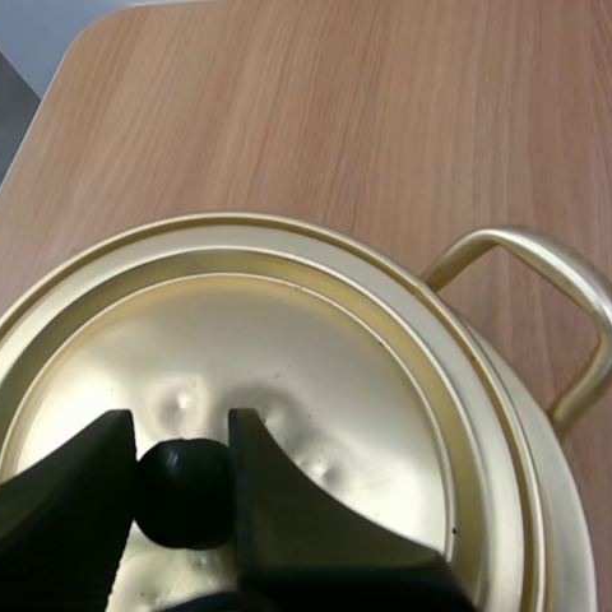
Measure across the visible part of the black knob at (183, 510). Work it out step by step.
Actual size: about 2.5 cm
Edges: (183, 440), (183, 548)
Size in the image = 548 - 440 = 108 px
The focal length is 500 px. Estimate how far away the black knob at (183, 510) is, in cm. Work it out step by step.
Depth = focal length * actual size / size in the image = 500 * 2.5 / 108 = 11.6 cm
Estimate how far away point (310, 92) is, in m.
0.280
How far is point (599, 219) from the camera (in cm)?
21.0
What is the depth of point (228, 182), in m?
0.269
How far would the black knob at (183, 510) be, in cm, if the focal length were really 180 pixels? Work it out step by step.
Depth = focal length * actual size / size in the image = 180 * 2.5 / 108 = 4.2 cm
